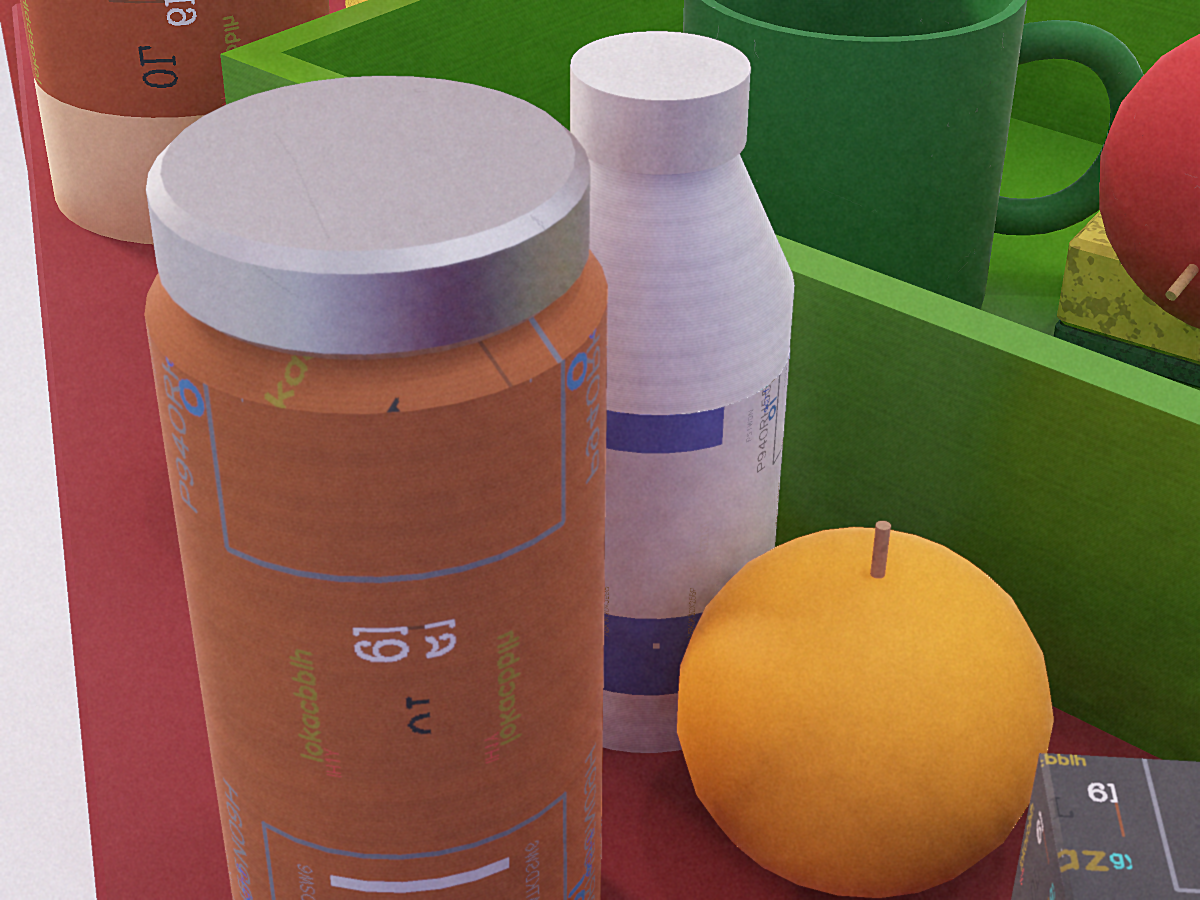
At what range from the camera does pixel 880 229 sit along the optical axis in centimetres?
45.3

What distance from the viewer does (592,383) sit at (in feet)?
0.802

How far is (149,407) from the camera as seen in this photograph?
18.09 inches

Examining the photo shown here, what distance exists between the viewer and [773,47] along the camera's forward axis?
1.422ft

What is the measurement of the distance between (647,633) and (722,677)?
3.7cm

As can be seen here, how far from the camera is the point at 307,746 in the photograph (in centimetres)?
25.6

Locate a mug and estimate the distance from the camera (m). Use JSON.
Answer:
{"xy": [901, 126], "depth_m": 0.438}

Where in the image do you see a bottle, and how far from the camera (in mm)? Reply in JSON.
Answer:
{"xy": [678, 354], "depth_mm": 306}

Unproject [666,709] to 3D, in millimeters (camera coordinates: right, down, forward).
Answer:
(13, 50, 351)

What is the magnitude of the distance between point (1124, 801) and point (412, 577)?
100 mm

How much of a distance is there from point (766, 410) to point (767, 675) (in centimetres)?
5.1

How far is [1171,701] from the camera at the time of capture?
34.9 centimetres

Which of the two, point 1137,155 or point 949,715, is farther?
point 1137,155

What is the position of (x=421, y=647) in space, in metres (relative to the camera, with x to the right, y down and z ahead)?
(-0.024, 0.027, 0.245)

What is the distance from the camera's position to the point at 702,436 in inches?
12.48

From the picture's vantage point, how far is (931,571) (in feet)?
1.012

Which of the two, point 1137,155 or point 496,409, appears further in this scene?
point 1137,155

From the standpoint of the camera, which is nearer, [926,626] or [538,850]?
[538,850]

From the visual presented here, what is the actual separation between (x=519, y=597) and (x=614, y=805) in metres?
0.109
